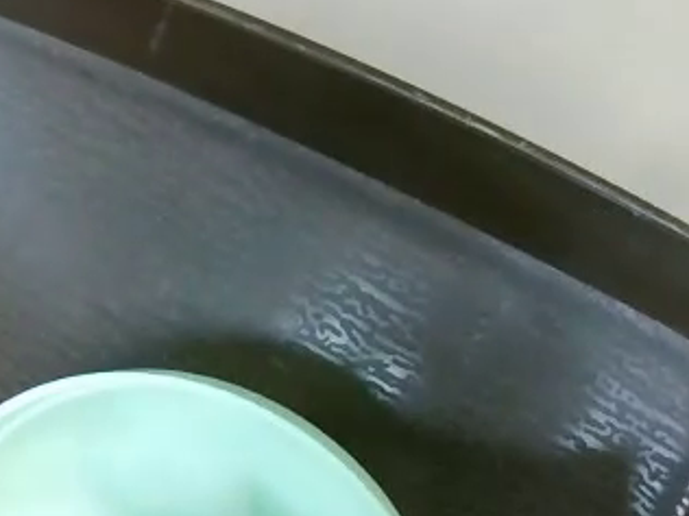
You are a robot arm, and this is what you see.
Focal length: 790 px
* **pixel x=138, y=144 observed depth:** 0.197 m
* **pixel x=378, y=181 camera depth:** 0.188 m
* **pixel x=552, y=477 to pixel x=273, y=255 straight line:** 0.086 m
